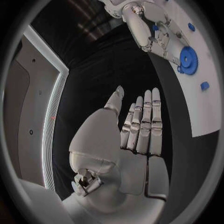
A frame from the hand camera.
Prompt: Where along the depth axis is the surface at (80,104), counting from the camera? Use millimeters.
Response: approximately 788 mm

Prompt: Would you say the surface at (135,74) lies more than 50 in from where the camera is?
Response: no

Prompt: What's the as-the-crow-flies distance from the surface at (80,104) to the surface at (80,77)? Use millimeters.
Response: approximately 532 mm

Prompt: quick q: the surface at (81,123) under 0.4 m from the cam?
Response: no

